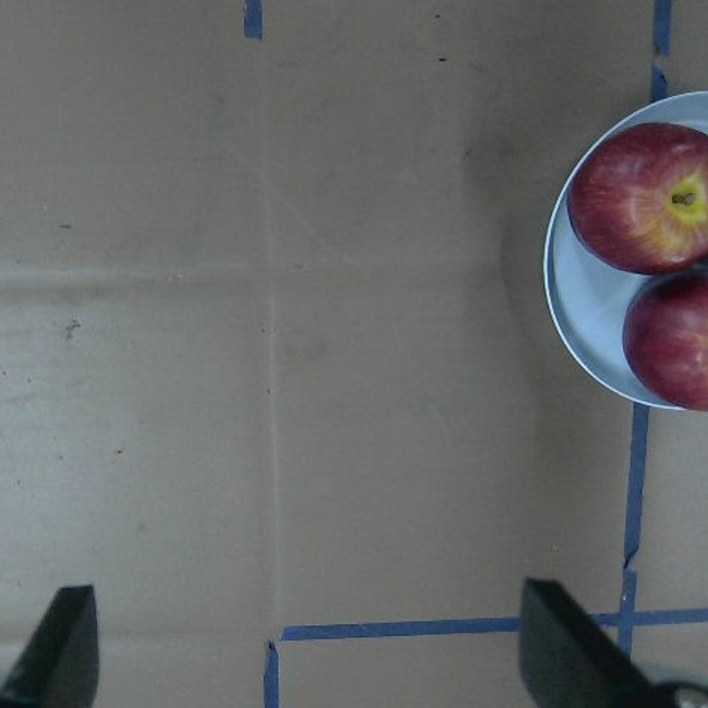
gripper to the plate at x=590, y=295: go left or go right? Right
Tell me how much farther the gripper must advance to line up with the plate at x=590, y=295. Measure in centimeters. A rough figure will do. 27 centimeters
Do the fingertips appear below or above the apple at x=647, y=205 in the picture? Below
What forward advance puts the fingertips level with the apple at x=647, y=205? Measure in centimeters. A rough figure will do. 20 centimeters
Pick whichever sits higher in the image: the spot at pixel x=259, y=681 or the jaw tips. The jaw tips
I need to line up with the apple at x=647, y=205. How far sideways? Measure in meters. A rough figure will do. 0.18 meters right
